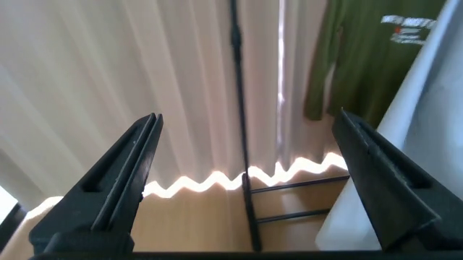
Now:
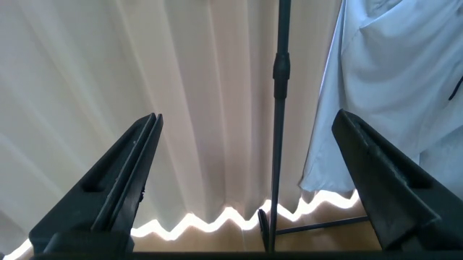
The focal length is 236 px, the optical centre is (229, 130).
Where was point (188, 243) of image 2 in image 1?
[181, 201]
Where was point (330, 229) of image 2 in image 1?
[303, 190]
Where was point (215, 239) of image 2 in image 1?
[204, 198]
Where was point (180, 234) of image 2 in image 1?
[174, 193]
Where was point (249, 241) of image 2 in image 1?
[232, 199]
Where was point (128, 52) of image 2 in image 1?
[132, 30]
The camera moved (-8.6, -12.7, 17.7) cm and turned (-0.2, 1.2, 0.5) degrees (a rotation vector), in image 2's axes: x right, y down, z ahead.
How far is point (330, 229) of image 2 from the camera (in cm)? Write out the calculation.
Match in image 1: (303, 190)
Lens distortion: small
Corrected for the turn = (303, 190) rotated by (0.2, -1.2, -0.5) degrees = (298, 188)
Parallax in y = 188 - 229 = -41 px
Pixels from centre = 188 - 130 = 58 px
Depth = (focal length × move down - pixels from centre × move ahead) / parallax = (236 × (-12.7) - 58 × 17.7) / (-41) = (-2997.2 - 1026.6) / (-41) = -4023.8 / (-41) = 98.1 cm
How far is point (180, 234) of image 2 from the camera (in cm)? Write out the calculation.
Match in image 1: (174, 193)
Lens distortion: small
Corrected for the turn = (174, 193) rotated by (0.2, -1.2, -0.5) degrees = (169, 193)
Parallax in y = 193 - 234 = -41 px
Pixels from centre = 193 - 130 = 63 px
Depth = (focal length × move down - pixels from centre × move ahead) / parallax = (236 × (-12.7) - 63 × 17.7) / (-41) = (-2997.2 - 1115.1) / (-41) = -4112.3 / (-41) = 100.3 cm
